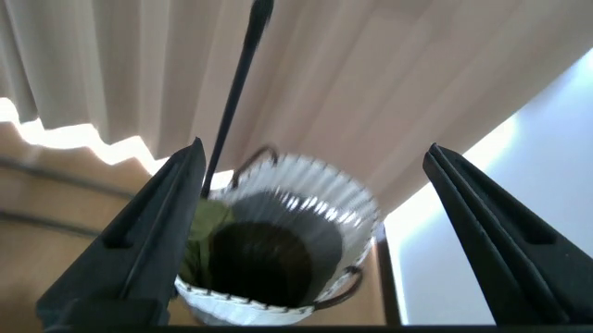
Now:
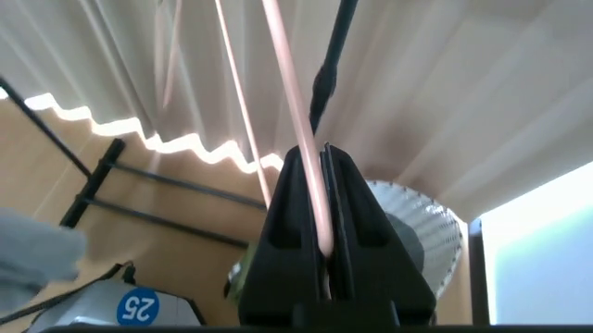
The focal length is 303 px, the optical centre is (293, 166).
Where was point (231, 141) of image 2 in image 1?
[137, 136]
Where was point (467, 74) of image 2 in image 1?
[372, 72]
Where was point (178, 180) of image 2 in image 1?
[63, 176]
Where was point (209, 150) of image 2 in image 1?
[109, 143]
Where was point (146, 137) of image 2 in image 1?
[23, 121]
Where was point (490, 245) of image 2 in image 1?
[398, 244]
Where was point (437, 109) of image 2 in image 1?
[348, 108]
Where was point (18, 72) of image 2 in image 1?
out of view
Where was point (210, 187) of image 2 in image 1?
[107, 185]
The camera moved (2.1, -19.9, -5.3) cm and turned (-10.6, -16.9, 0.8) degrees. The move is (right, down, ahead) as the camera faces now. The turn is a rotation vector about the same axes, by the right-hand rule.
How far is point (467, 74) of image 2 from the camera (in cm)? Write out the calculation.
Same point in image 1: (372, 72)
Lens distortion: small
Corrected for the turn = (372, 72) rotated by (10.6, 16.9, -0.8) degrees = (490, -16)
Shift in y = -16 - 74 = -90 px
Pixels from centre = -16 - 166 = -182 px
Depth = (focal length × move down - pixels from centre × move ahead) / shift = (303 × (-19.9) - (-182) × (-5.3)) / (-90) = (-6029.7 - 964.6) / (-90) = -6994.3 / (-90) = 77.7 cm
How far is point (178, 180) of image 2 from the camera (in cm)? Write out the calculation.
Same point in image 1: (63, 176)
Lens distortion: small
Corrected for the turn = (63, 176) rotated by (10.6, 16.9, -0.8) degrees = (179, 124)
Shift in y = 124 - 180 = -56 px
Pixels from centre = 124 - 166 = -42 px
Depth = (focal length × move down - pixels from centre × move ahead) / shift = (303 × (-19.9) - (-42) × (-5.3)) / (-56) = (-6029.7 - 222.6) / (-56) = -6252.3 / (-56) = 111.6 cm
